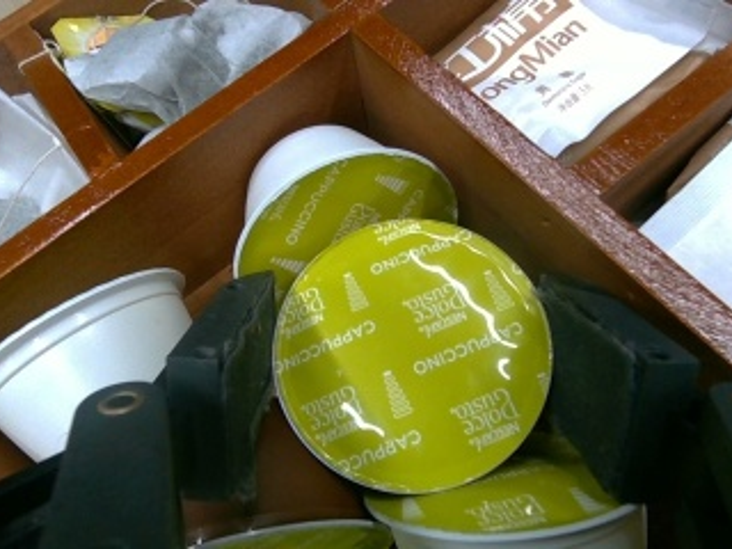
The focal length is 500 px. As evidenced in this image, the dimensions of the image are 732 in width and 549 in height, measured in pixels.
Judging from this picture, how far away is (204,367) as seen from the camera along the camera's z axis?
0.209 ft

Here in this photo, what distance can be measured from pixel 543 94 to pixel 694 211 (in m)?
0.041

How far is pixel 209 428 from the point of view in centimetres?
6.5

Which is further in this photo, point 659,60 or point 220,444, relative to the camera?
point 659,60

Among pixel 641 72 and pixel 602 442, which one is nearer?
pixel 602 442

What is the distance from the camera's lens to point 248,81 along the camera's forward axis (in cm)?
10.7

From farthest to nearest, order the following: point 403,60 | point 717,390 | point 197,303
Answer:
point 197,303, point 403,60, point 717,390

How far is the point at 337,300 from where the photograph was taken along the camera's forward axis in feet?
0.273

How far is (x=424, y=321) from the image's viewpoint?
0.080 metres

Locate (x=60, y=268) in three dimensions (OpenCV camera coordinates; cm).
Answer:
(-6.6, -0.1, 10.6)

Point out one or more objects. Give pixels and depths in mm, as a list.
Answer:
- white capsule (69,353): 93 mm
- green-foiled coffee capsule (415,332): 80 mm

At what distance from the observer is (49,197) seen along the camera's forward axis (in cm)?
11.8

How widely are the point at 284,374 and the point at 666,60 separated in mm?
106

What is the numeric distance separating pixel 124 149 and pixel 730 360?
12.6 centimetres

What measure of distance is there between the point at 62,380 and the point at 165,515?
6.1cm

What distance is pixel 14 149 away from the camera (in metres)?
0.122

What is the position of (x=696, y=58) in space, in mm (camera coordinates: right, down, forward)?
(72, -47, 108)

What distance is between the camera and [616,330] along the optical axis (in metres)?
0.068
